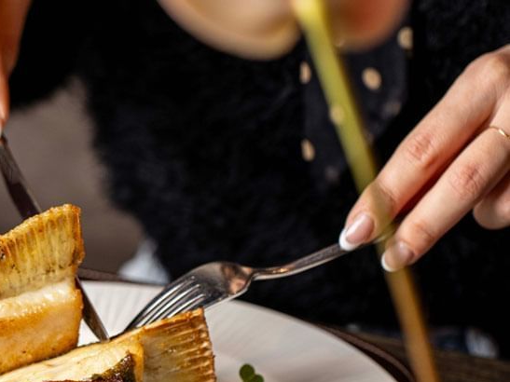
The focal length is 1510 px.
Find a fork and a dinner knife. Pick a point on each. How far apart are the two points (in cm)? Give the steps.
Fork: at (222, 284), depth ≈ 58.8 cm
Dinner knife: at (34, 210), depth ≈ 60.5 cm
Offset in the image plane ≈ 8.0 cm
Depth offset = 60.5 - 58.8 = 1.7 cm
Total distance = √(offset in the image plane² + depth offset²) = √(8.0² + 1.7²) = 8.2 cm
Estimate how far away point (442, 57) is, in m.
0.729
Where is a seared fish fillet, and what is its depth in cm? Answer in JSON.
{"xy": [159, 375], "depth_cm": 55.9}
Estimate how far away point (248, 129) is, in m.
0.798
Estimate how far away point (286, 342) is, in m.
0.635
